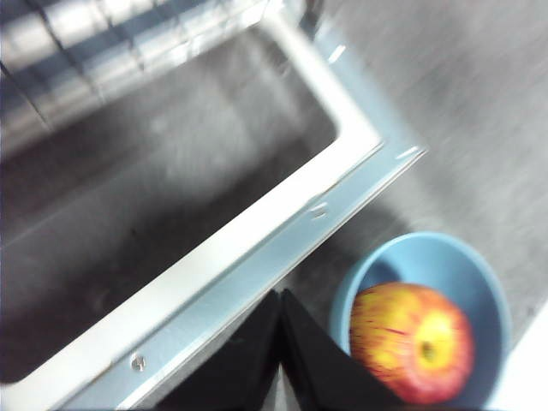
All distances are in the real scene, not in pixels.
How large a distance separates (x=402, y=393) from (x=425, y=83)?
25.2 centimetres

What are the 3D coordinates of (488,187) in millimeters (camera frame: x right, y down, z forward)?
(185, -17, 348)

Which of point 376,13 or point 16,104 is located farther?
point 376,13

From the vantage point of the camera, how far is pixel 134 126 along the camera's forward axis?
24.9cm

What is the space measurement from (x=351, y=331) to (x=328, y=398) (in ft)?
0.578

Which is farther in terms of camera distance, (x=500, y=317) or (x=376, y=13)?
(x=376, y=13)

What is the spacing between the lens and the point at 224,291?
208 mm

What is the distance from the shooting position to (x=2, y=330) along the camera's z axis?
208 millimetres

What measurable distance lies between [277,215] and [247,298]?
0.164ft

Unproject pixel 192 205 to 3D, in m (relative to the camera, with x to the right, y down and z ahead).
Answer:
(-0.058, 0.000, 0.254)

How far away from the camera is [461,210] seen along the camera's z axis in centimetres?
33.2

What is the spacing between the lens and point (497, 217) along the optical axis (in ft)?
1.134

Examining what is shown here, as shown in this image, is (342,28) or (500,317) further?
(342,28)

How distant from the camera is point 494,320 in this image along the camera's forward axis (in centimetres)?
25.4

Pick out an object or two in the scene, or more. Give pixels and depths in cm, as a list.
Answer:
- bowl (445, 258): 26.0 cm

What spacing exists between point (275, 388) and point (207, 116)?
202 millimetres

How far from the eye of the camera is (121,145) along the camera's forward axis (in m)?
0.244

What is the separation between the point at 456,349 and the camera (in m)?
0.227
